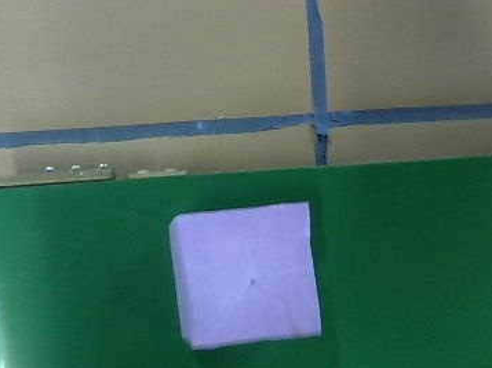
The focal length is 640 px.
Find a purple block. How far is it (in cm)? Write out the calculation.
Pixel: (243, 261)
Edge pixels: (176, 283), (313, 269)
Span in pixels = √((313 − 176)² + (283 − 269)²) = 138 px
Physical span ≈ 6.9 cm
Depth = focal length × physical span / span in pixels = 640 × 6.9 / 138 = 32.0 cm
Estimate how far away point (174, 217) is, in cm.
33.6
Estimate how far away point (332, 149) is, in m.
0.411
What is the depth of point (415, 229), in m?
0.342
